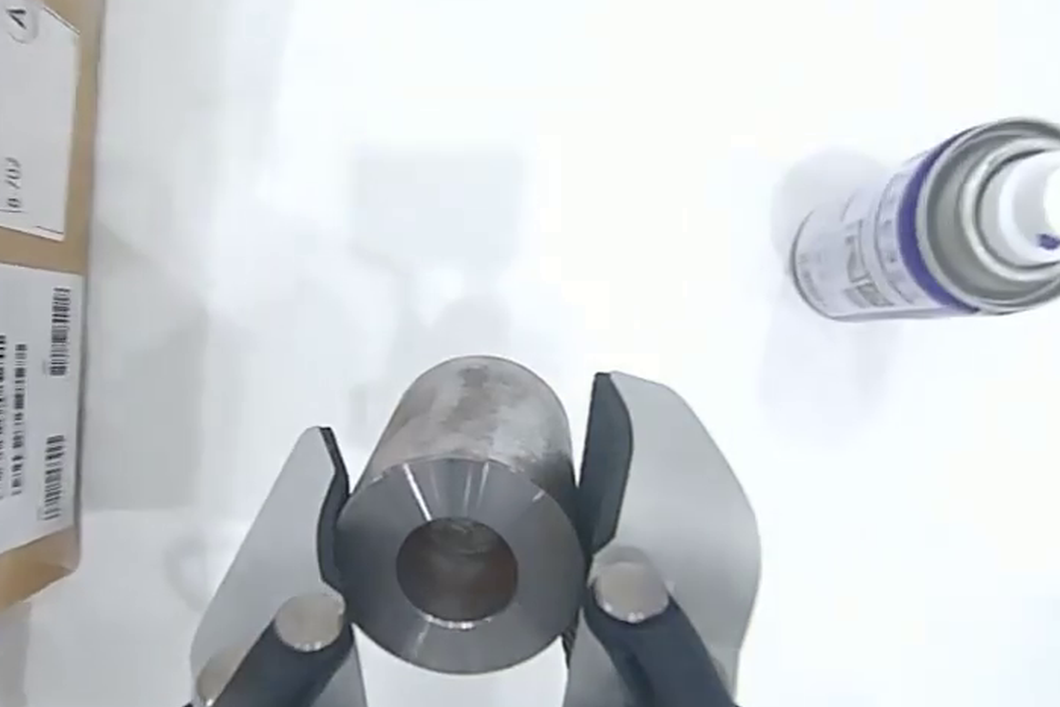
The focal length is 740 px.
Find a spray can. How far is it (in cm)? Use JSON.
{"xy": [915, 241], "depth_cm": 17.6}
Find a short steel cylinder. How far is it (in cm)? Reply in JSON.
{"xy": [461, 548], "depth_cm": 10.9}
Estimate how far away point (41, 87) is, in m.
0.242
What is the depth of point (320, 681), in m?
0.080
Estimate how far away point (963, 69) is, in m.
0.247
